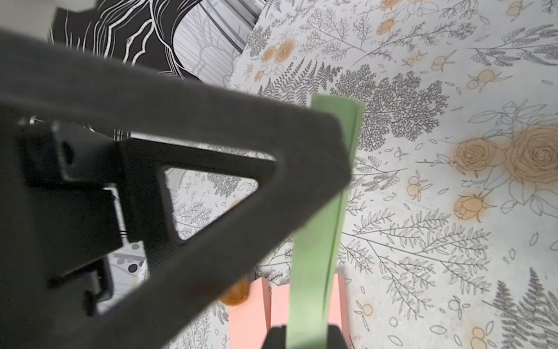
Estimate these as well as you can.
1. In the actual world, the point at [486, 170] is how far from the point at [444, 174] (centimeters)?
2.9 cm
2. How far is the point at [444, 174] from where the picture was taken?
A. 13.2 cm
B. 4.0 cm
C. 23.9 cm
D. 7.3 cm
C. 23.9 cm
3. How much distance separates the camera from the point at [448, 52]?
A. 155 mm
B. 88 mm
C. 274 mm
C. 274 mm
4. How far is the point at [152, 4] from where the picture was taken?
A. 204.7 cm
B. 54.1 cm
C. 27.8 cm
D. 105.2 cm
B. 54.1 cm
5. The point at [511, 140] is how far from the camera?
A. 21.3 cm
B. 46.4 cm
A. 21.3 cm
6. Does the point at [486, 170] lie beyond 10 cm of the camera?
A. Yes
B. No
A. Yes
